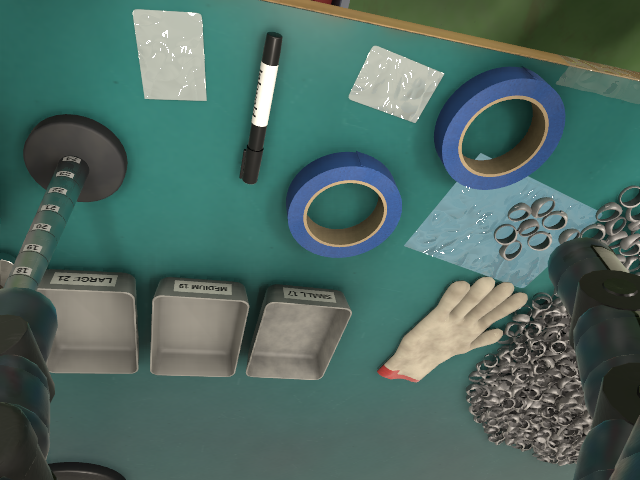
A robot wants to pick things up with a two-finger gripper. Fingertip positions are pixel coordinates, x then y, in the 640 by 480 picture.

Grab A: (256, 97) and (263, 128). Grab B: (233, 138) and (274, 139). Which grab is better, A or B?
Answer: B

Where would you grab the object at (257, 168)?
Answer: [[239, 108], [280, 116]]

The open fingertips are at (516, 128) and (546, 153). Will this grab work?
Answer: Yes

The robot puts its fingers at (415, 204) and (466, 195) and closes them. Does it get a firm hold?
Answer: No

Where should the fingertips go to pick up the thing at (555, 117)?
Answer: [[436, 173], [472, 145]]

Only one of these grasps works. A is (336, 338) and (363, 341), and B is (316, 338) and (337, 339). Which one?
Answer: B

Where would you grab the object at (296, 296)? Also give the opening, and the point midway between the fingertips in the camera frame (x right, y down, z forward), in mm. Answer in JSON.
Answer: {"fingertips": [[313, 331], [344, 337]], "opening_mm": 44, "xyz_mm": [12, 119, 630]}

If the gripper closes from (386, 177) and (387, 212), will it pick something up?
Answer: No

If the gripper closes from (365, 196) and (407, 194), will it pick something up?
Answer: Yes

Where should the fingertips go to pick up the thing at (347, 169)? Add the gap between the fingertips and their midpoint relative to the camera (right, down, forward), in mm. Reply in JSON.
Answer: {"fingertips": [[277, 220], [318, 209]], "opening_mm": 43, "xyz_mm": [-22, -25, 502]}

